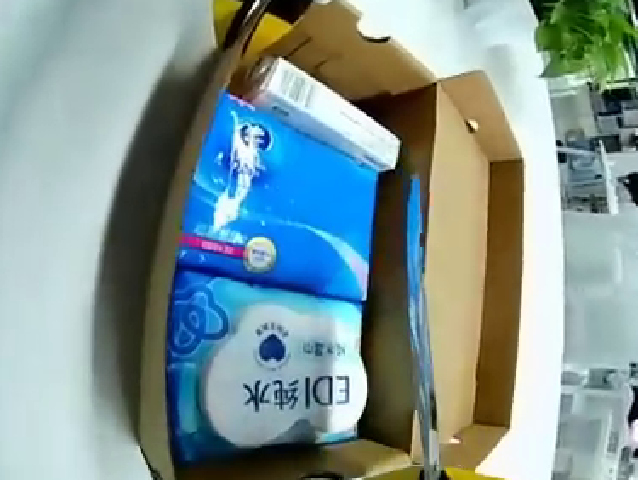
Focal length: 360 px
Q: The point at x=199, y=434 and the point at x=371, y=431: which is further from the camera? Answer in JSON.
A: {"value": "point at x=371, y=431"}
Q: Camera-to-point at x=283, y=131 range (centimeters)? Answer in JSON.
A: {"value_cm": 21.2}
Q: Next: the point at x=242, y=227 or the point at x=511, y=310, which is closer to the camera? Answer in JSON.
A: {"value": "point at x=242, y=227"}
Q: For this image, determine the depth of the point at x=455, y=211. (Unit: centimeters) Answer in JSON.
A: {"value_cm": 28.3}
